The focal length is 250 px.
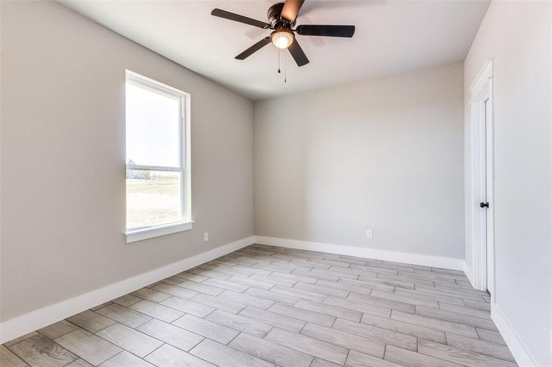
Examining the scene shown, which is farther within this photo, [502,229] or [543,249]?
[502,229]

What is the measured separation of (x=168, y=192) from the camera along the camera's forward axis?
3275 millimetres

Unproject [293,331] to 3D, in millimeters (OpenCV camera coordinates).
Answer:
(139, 1164, 1974)

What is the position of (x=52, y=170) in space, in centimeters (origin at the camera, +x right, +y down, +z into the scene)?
(-188, -11, 212)

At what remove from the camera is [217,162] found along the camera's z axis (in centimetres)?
395

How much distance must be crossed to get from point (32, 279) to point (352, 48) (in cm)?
373

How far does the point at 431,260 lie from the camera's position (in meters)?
3.44

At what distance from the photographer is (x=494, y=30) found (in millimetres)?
2078

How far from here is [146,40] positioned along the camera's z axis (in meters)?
2.71

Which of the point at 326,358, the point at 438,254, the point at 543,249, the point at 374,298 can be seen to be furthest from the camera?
the point at 438,254

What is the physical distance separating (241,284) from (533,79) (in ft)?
9.71

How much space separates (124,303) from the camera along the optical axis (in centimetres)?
244

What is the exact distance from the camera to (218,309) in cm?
233

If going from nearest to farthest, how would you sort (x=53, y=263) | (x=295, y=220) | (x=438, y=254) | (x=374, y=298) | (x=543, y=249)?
(x=543, y=249) < (x=53, y=263) < (x=374, y=298) < (x=438, y=254) < (x=295, y=220)

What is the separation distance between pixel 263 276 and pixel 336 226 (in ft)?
5.07

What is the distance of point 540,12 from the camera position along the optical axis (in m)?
1.37

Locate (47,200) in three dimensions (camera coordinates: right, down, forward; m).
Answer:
(-1.90, 0.14, 2.09)

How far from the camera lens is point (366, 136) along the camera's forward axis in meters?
3.85

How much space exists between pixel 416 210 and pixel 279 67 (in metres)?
2.73

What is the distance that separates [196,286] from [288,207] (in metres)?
2.15

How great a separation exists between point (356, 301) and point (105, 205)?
265 centimetres

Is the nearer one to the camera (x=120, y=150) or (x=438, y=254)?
(x=120, y=150)

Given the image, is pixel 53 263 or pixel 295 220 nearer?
pixel 53 263
